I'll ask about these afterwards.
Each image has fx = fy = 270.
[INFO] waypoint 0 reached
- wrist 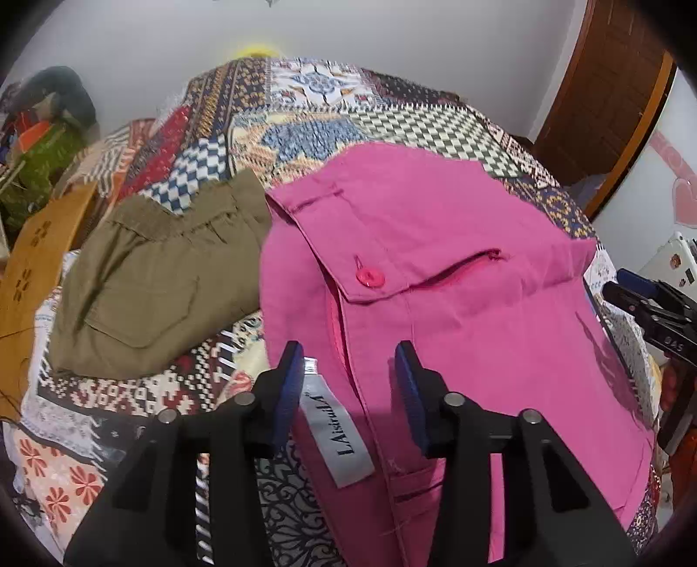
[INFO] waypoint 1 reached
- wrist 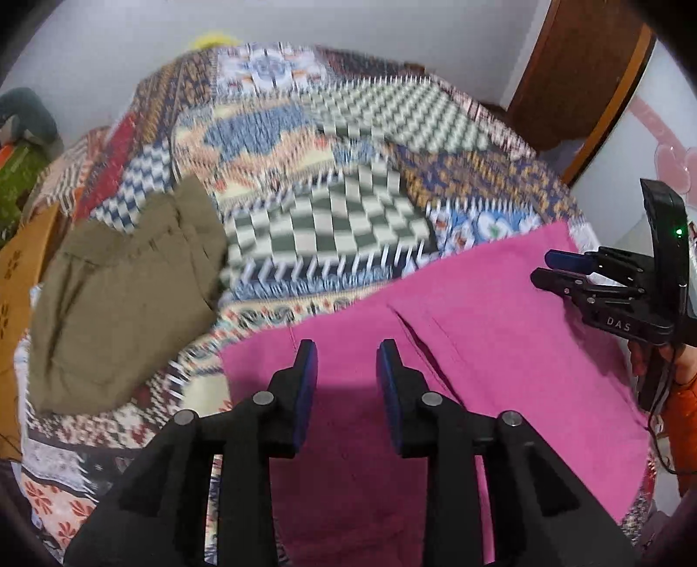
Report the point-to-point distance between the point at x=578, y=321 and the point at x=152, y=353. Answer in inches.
12.3 inches.
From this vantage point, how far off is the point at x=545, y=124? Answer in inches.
51.3 inches.
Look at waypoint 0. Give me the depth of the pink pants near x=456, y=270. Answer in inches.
6.9 inches.
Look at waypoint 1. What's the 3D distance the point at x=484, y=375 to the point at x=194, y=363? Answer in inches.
6.6 inches.
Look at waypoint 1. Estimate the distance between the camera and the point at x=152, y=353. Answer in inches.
5.2 inches.
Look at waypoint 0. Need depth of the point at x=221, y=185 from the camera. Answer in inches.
9.4 inches.
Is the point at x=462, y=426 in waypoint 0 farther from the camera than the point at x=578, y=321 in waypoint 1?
Nope.
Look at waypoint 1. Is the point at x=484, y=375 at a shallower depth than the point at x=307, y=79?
Yep.
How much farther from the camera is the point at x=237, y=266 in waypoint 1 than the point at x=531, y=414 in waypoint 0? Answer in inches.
5.1 inches.
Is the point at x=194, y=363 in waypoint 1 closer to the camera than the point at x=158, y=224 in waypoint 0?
Yep.
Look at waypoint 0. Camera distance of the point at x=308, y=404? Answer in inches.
4.3 inches.
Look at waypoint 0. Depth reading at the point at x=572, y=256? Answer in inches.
7.7 inches.
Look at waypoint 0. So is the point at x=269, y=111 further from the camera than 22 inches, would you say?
Nope.
